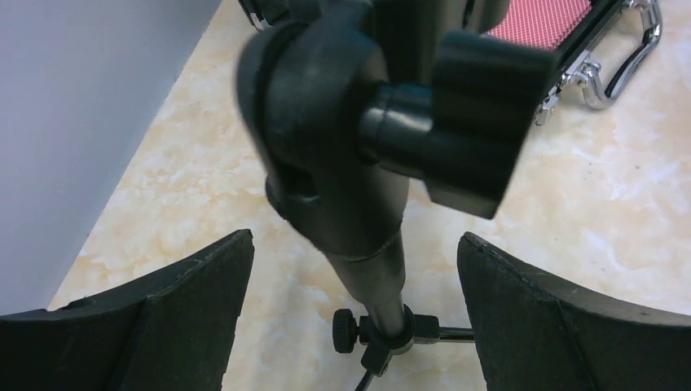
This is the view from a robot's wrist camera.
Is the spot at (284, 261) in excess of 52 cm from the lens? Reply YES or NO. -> NO
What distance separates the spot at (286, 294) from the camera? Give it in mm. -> The range from the camera to the spot at (286, 294) is 227 mm.
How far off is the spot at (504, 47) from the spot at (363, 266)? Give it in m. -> From the spot at (363, 266) to the spot at (504, 47) it is 0.052 m.
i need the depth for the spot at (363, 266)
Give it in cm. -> The depth of the spot at (363, 266) is 7.5 cm.
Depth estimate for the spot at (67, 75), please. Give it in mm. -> The spot at (67, 75) has a depth from the camera of 305 mm.
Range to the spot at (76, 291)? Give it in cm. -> From where the picture was taken, the spot at (76, 291) is about 25.6 cm away.
